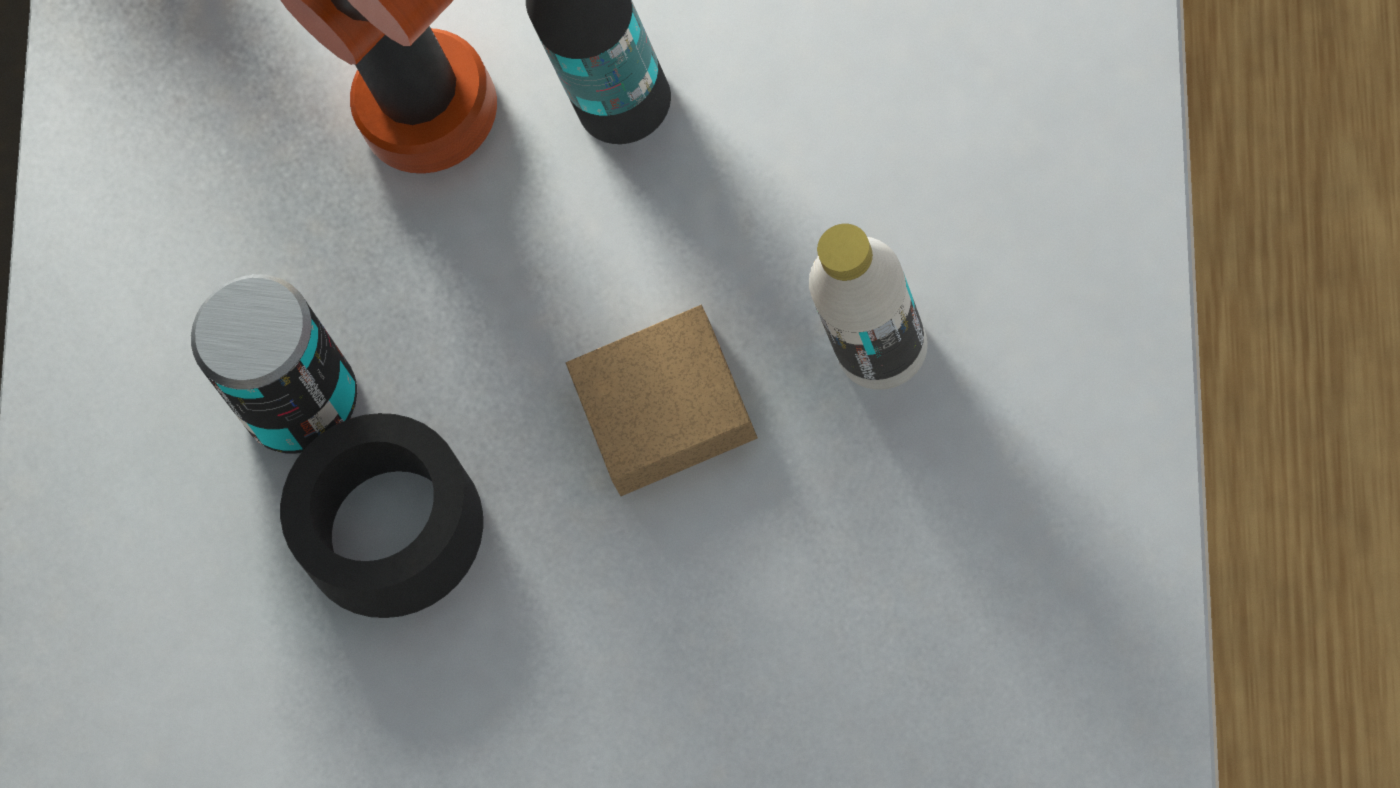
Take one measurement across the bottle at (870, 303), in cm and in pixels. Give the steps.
Real span ≈ 5.4 cm
Opposite edges: (822, 323), (909, 288)
Apparent span = √((909 - 822)² + (323 - 288)²) = 94 px
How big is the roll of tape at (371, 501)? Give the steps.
Real span ≈ 12.1 cm
Opposite edges: (325, 432), (437, 600)
Apparent span = √((437 - 325)² + (600 - 432)²) = 202 px
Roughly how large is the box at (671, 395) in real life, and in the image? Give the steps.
Real span ≈ 8.9 cm
Opposite edges: (592, 429), (729, 371)
Apparent span = √((729 - 592)² + (429 - 371)²) = 149 px
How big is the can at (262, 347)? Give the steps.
Real span ≈ 11.2 cm
Opposite edges: (219, 287), (322, 432)
Apparent span = √((322 - 219)² + (432 - 287)²) = 178 px
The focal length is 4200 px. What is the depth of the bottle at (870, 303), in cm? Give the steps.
Distance from the camera = focal length × real span / apparent span = 4200 × 5.4 / 94 = 241.3 cm
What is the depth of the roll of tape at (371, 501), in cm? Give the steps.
Distance from the camera = focal length × real span / apparent span = 4200 × 12.1 / 202 = 251.6 cm
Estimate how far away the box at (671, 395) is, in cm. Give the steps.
Distance from the camera = focal length × real span / apparent span = 4200 × 8.9 / 149 = 250.9 cm
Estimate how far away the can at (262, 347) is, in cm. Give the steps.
Distance from the camera = focal length × real span / apparent span = 4200 × 11.2 / 178 = 264.3 cm
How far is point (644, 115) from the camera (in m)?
2.581
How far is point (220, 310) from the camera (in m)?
2.486
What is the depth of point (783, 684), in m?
2.443
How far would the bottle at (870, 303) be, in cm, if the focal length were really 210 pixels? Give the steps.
Distance from the camera = focal length × real span / apparent span = 210 × 5.4 / 94 = 12.1 cm
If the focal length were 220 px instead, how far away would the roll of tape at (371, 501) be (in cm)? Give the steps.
Distance from the camera = focal length × real span / apparent span = 220 × 12.1 / 202 = 13.2 cm
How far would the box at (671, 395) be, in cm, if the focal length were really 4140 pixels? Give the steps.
Distance from the camera = focal length × real span / apparent span = 4140 × 8.9 / 149 = 247.3 cm
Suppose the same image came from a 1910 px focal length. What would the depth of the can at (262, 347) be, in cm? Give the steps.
Distance from the camera = focal length × real span / apparent span = 1910 × 11.2 / 178 = 120.2 cm
